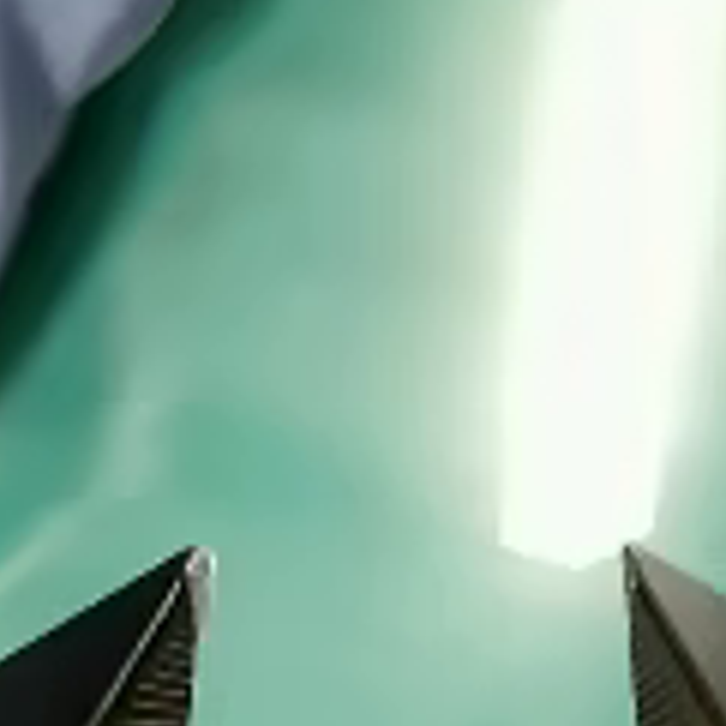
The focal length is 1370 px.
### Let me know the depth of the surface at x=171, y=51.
about 32 cm

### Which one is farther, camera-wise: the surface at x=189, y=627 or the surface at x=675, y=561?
the surface at x=675, y=561

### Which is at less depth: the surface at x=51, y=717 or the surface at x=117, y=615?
the surface at x=51, y=717

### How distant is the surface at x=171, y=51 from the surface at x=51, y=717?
about 22 cm

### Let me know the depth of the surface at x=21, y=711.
about 12 cm

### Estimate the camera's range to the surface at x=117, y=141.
about 33 cm

